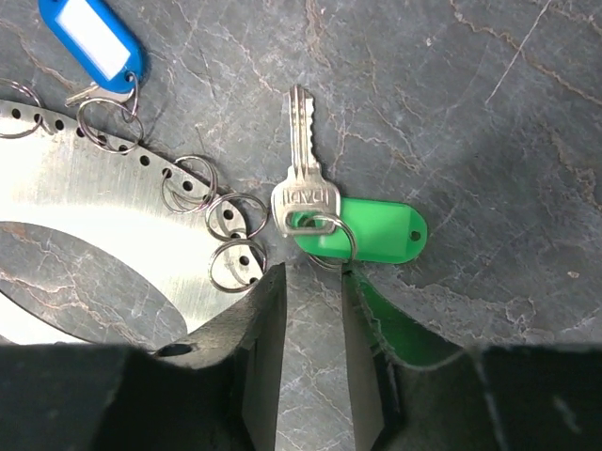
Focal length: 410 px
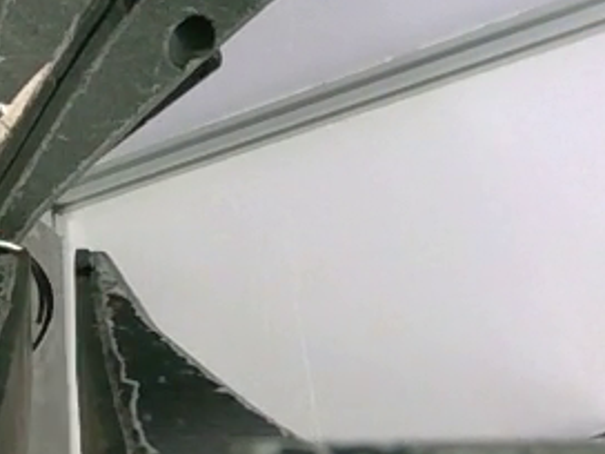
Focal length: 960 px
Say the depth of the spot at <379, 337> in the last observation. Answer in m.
0.909
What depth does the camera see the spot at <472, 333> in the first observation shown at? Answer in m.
0.152
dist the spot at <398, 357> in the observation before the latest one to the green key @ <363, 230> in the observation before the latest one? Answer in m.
0.079
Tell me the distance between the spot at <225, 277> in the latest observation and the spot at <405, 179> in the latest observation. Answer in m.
0.198
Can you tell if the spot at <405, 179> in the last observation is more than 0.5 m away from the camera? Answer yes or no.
Yes.
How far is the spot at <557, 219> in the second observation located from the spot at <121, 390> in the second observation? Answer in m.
0.843
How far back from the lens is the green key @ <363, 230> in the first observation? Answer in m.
0.144
